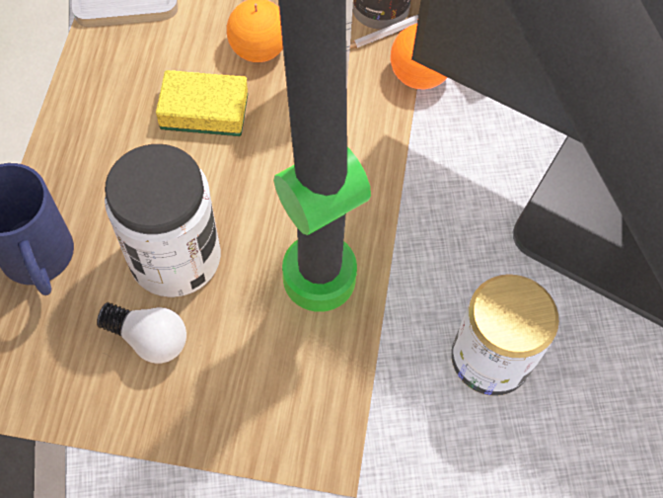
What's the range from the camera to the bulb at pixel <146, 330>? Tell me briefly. Around 79.9 centimetres.
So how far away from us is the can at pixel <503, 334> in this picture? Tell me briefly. That's 74.2 centimetres.
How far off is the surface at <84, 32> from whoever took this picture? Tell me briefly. Close to 100.5 centimetres.
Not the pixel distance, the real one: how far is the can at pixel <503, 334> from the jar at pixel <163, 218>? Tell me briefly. 29.3 centimetres
